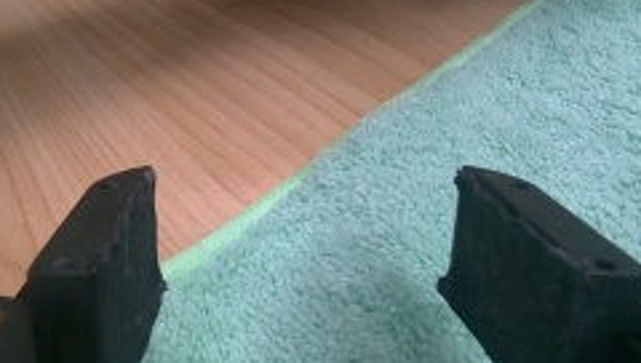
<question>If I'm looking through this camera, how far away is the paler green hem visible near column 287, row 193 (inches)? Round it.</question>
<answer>6 in</answer>
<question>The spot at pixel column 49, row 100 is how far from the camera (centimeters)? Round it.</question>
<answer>19 cm</answer>
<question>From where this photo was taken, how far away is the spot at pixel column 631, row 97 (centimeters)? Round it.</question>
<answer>18 cm</answer>
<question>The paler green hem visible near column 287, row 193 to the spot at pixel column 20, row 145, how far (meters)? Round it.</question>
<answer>0.09 m</answer>
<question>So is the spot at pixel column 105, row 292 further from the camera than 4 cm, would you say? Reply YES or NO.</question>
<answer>YES</answer>
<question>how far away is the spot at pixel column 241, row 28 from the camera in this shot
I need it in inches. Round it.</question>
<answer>8 in</answer>
